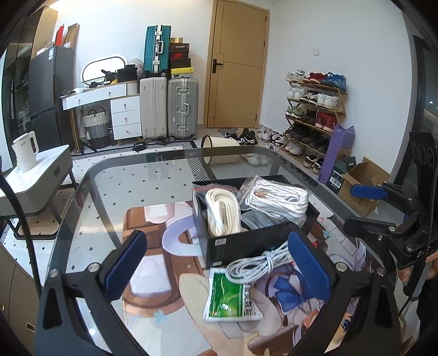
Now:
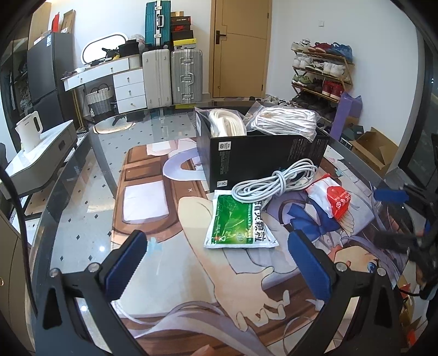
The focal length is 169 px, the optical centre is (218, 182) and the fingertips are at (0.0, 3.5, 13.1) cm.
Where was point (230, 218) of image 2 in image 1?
[224, 295]
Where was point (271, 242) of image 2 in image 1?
[257, 315]
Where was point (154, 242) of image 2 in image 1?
[161, 314]
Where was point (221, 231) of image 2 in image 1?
[216, 307]
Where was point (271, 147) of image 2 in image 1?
[262, 235]
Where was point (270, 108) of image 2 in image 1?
[265, 181]
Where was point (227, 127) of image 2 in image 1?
[223, 211]
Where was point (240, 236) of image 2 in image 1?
[232, 311]
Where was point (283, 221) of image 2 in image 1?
[268, 294]
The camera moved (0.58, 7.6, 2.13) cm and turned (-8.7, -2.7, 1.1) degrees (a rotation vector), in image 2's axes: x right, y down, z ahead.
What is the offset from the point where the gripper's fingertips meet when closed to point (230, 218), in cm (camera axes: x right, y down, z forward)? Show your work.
Match in image 1: (224, 295)
Lens distortion: too large to triangulate
Depth ≈ 16.7 cm
Right of the camera ≈ 1.3 cm
Down from the camera ≈ 3.7 cm
From the fingertips = (right, down, depth) − fingertips = (1.3, 3.7, 16.7) − (0.0, 3.5, 13.1) = (1.3, 0.2, 3.6) cm
Between the fingers? no
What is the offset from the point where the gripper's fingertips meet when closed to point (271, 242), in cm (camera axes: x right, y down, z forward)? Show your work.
Match in image 1: (257, 315)
Lens distortion: too large to triangulate
Depth ≈ 14.9 cm
Right of the camera ≈ 5.2 cm
Down from the camera ≈ 5.8 cm
From the fingertips = (right, down, depth) − fingertips = (5.2, 5.8, 14.9) − (0.0, 3.5, 13.1) = (5.2, 2.3, 1.8) cm
Between the fingers? no
